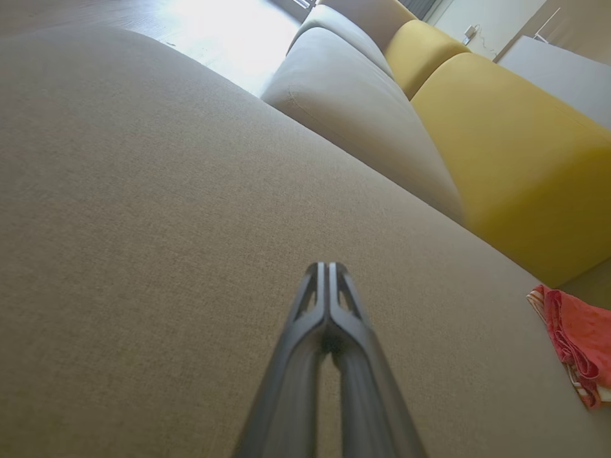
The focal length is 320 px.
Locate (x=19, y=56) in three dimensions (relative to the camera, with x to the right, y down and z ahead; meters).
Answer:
(-0.244, -0.147, 0.267)

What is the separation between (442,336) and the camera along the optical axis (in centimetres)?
29.2

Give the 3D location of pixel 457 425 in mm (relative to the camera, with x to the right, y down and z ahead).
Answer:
(119, 154, 241)

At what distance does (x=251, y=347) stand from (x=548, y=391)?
0.349m

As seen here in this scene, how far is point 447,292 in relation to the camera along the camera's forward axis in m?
0.343

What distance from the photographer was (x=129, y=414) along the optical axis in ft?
0.498

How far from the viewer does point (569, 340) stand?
39.9 cm

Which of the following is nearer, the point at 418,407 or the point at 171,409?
the point at 171,409

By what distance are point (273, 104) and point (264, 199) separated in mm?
443

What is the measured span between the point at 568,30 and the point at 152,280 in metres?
2.176

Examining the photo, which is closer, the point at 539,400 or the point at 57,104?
the point at 57,104

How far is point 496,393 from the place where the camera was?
28.5cm

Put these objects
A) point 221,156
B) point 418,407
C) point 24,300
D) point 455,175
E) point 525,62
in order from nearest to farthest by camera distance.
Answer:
point 24,300 < point 418,407 < point 221,156 < point 455,175 < point 525,62

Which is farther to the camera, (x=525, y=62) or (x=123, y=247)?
(x=525, y=62)

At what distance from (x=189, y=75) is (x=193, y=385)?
35.5 centimetres

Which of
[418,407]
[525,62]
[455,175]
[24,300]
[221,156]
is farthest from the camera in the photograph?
[525,62]

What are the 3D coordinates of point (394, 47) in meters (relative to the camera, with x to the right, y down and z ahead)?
(0.622, -1.284, 2.155)

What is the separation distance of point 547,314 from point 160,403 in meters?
0.506

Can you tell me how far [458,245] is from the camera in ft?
1.478

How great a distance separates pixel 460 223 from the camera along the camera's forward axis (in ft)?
2.630

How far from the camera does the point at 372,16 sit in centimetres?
230.9

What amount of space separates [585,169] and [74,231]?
0.884 meters

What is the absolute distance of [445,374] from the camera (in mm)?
264
